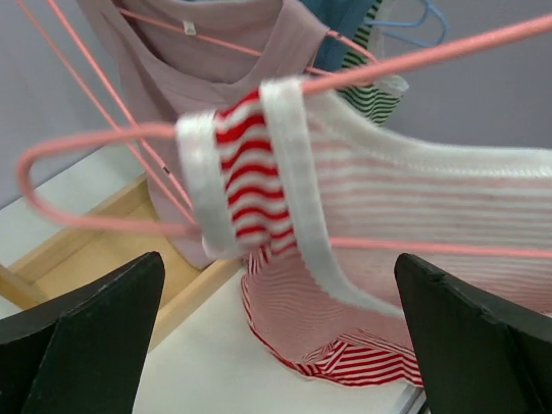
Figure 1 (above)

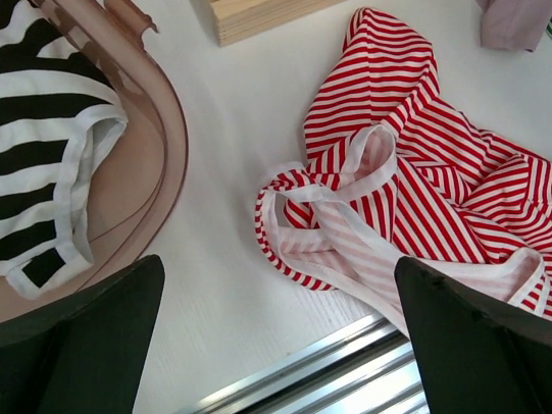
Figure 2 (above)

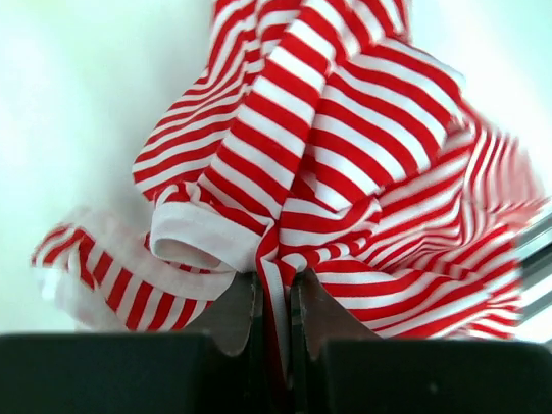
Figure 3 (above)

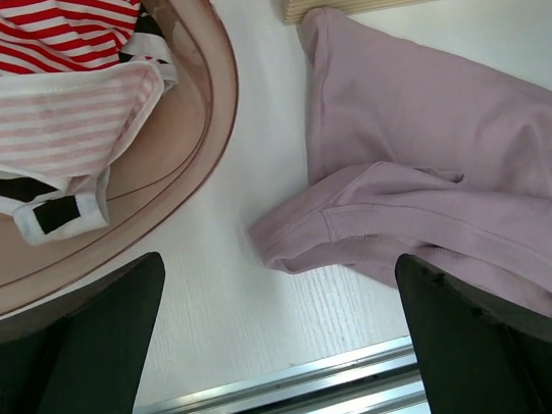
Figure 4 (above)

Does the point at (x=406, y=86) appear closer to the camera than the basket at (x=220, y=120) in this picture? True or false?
False

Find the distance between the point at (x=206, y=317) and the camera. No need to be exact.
Roughly 33 centimeters

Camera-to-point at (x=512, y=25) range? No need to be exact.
Roughly 38 centimeters

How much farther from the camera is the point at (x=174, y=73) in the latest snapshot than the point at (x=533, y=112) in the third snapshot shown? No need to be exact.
6 centimeters

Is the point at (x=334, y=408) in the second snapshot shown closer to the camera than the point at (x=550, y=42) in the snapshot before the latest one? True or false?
False

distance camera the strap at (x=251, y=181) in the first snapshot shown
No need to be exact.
Roughly 13 centimeters

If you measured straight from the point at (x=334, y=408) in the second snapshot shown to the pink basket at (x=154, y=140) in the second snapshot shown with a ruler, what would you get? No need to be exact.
Roughly 30 centimeters

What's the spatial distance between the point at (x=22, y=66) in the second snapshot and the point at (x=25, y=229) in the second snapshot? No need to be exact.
Roughly 13 centimeters

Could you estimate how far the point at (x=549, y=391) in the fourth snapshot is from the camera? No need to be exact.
Roughly 6 centimeters

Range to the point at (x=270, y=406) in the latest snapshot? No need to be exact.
Roughly 33 centimeters

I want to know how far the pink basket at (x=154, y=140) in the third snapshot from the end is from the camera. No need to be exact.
Roughly 36 centimeters

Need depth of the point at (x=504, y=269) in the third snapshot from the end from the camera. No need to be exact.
Roughly 34 centimeters

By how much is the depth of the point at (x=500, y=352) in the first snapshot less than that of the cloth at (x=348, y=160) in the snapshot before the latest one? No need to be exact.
8 centimeters

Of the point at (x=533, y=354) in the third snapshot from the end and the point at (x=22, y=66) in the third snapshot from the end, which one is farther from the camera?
The point at (x=22, y=66) in the third snapshot from the end

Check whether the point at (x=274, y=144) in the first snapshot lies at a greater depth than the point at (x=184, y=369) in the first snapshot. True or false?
False

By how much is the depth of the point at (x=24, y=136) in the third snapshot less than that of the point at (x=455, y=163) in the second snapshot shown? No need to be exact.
12 centimeters

